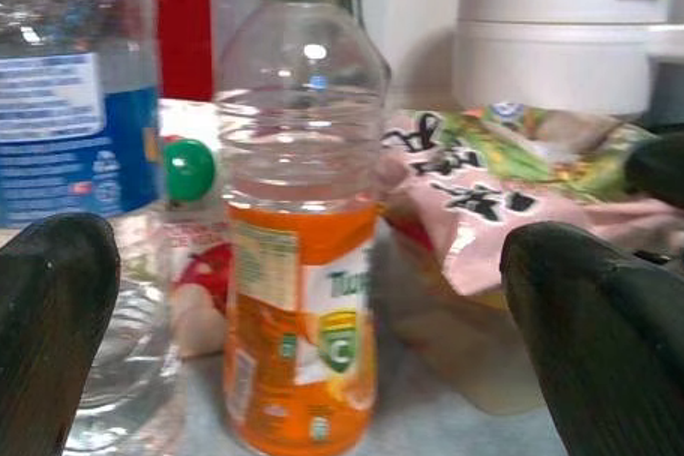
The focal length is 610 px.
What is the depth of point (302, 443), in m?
0.21
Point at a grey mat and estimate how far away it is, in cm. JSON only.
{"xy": [380, 453], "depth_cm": 22.3}
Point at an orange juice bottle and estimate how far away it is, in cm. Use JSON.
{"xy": [300, 204], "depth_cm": 18.9}
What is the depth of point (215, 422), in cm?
23.7
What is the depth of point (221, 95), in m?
0.20
